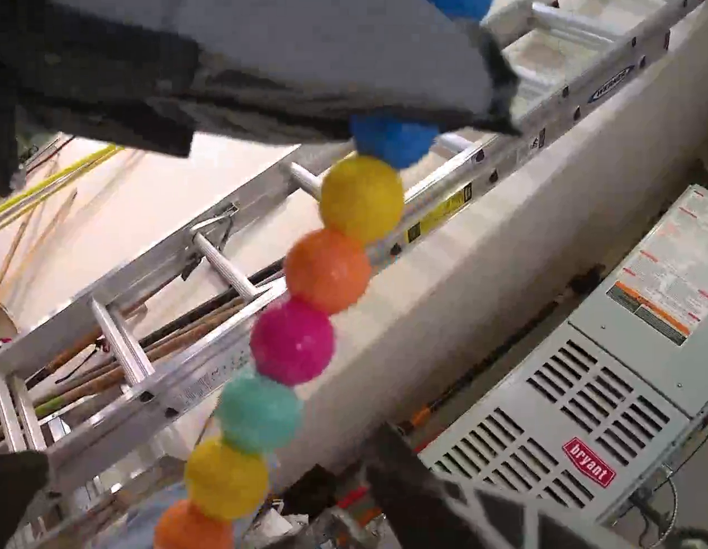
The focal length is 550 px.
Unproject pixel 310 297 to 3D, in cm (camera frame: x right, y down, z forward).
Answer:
(-0.8, 0.4, 10.9)

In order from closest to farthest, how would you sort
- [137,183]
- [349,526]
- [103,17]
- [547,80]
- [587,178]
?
[103,17] < [349,526] < [547,80] < [587,178] < [137,183]

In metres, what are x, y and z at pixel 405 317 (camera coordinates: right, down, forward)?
(0.141, 0.108, 1.465)

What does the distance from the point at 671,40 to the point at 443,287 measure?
1.020 meters

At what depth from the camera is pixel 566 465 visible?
116.8cm

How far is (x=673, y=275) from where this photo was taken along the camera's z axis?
1.324 metres

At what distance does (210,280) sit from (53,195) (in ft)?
3.761

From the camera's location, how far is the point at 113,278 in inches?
49.24

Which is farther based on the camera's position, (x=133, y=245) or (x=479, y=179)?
(x=133, y=245)

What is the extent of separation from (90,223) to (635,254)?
6.068 ft

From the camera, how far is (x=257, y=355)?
0.110 metres

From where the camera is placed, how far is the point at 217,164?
199.1 centimetres

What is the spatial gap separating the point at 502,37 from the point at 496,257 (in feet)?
2.193

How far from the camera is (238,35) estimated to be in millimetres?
82

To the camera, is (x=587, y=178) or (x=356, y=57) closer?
(x=356, y=57)

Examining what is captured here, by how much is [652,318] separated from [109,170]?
2014 mm

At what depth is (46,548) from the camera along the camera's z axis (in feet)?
3.764

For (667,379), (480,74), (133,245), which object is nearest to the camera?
(480,74)

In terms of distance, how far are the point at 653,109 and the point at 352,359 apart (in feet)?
3.896

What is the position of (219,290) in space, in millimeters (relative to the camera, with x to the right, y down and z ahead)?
(-394, 42, 1636)

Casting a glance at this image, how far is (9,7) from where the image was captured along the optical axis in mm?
69

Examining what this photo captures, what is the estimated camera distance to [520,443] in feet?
4.004

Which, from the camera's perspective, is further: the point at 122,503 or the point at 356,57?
the point at 122,503
